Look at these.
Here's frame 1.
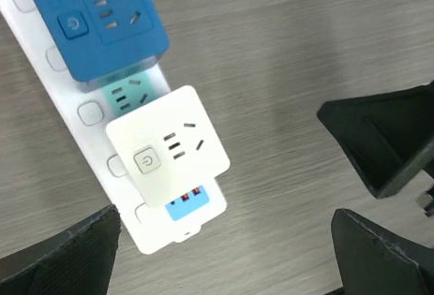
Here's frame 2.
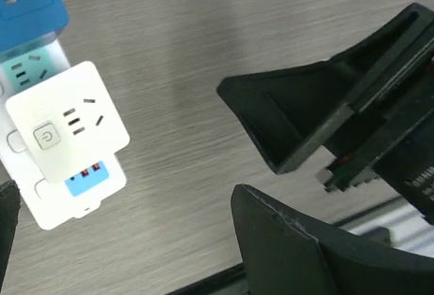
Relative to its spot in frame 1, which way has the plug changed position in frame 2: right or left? Left
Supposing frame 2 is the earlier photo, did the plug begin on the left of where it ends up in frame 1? Yes
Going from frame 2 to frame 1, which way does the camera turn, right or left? Left
